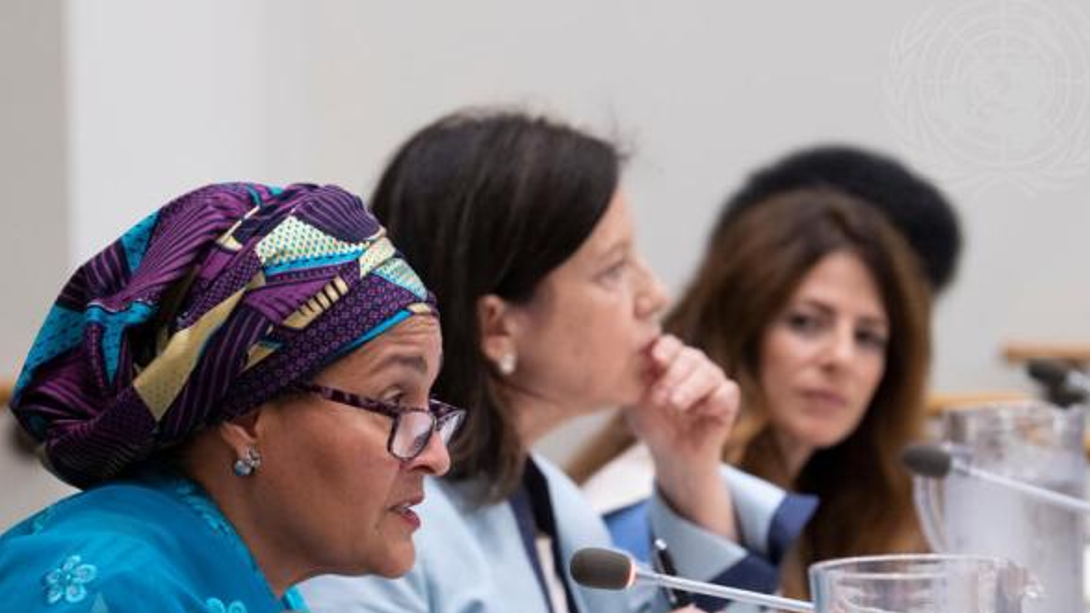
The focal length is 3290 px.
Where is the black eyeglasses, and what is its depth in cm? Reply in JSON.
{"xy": [402, 417], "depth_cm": 211.7}
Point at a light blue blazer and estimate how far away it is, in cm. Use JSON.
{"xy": [509, 599], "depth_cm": 265.0}
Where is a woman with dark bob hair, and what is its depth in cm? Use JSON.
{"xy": [520, 385], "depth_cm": 277.2}
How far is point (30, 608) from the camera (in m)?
1.966
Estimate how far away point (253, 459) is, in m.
2.098
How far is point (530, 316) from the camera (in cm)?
273.2
